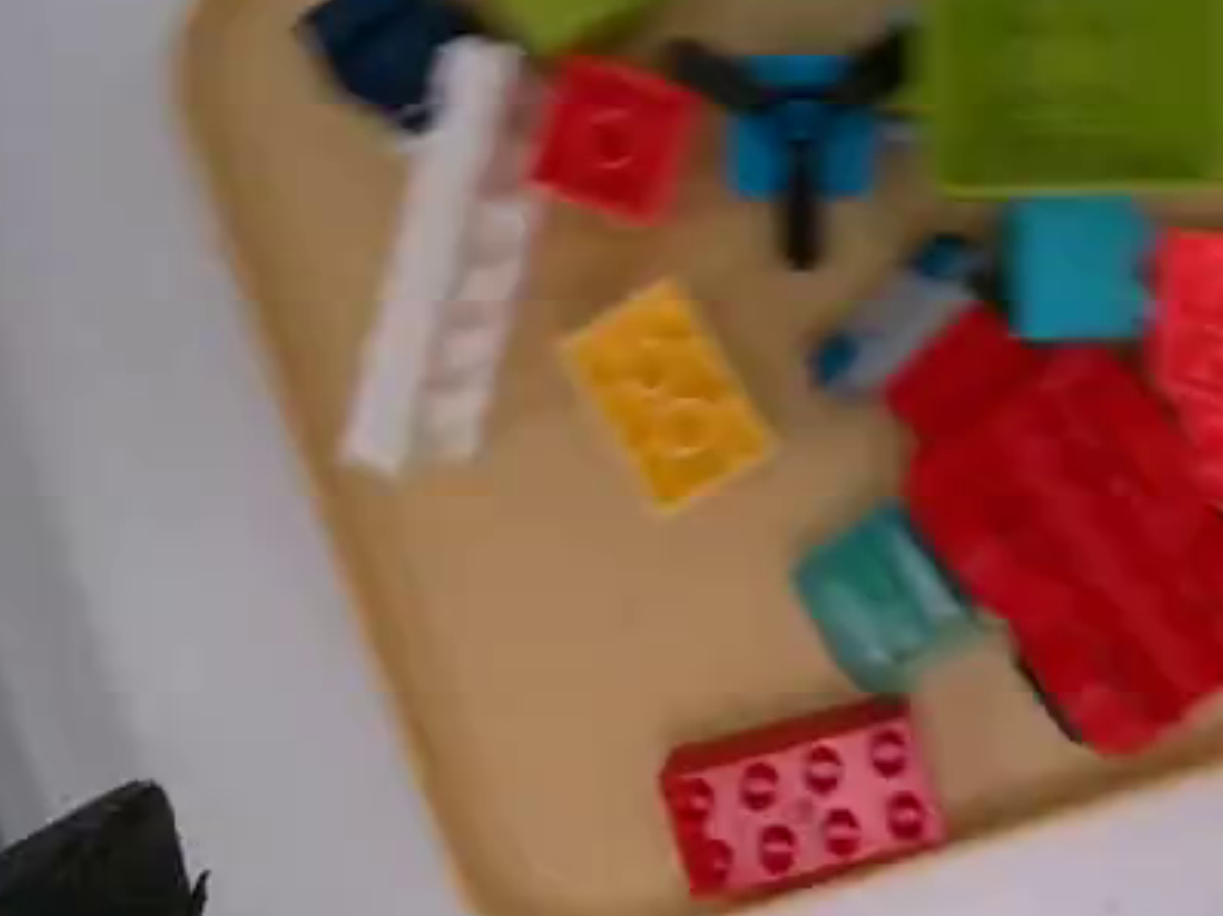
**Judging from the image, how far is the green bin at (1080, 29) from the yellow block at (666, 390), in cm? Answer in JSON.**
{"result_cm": 12.3}

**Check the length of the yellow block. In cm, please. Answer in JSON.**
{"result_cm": 4.8}

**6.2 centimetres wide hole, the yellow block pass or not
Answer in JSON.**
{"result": true}

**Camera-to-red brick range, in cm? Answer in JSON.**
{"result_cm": 28.7}

